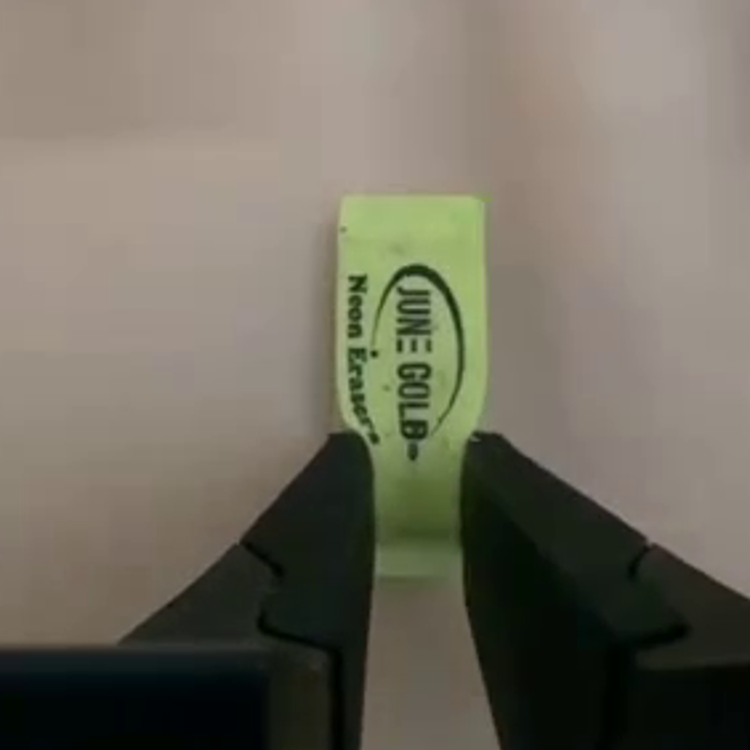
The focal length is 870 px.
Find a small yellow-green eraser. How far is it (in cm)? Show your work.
Pixel: (413, 238)
Endpoints: (412, 198), (412, 575)
Apparent size = 575 - 198 = 377 px
Actual size ~ 4.4 cm
Depth = focal length * actual size / apparent size = 870 * 4.4 / 377 = 10.2 cm
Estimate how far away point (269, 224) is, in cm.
9.8
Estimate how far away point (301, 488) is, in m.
0.087
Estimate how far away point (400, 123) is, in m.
0.105
